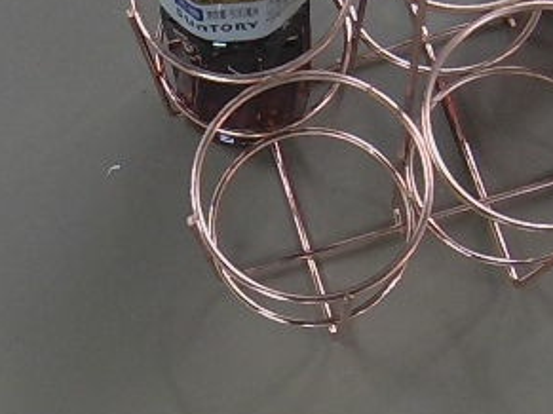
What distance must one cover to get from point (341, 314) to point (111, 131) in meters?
0.149

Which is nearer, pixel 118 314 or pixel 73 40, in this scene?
pixel 118 314

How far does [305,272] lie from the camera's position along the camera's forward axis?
428 mm

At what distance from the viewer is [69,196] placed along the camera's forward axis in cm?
44.4

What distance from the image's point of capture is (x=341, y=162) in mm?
444

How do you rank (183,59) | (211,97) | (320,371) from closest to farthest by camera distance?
(183,59) < (211,97) < (320,371)

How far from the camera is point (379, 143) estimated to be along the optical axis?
445 millimetres

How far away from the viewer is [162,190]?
44.3cm

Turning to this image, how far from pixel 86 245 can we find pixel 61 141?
5.7 cm

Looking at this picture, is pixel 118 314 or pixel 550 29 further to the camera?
pixel 550 29

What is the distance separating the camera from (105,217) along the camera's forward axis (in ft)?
1.444

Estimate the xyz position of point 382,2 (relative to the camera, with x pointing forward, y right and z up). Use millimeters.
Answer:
(466, 53, 102)

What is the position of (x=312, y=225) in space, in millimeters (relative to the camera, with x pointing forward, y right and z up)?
(435, 17, -9)

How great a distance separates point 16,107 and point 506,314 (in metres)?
0.266

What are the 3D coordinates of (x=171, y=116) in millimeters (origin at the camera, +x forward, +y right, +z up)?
(452, -53, 45)

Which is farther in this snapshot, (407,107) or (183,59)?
(407,107)

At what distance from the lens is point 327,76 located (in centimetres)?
39.8

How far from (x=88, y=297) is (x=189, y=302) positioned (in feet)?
0.165

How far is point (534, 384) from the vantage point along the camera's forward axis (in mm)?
411

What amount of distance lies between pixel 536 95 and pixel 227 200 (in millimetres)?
158

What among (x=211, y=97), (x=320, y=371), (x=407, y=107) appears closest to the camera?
(x=211, y=97)

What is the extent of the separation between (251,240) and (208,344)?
0.182ft

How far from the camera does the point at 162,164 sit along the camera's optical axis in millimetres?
447
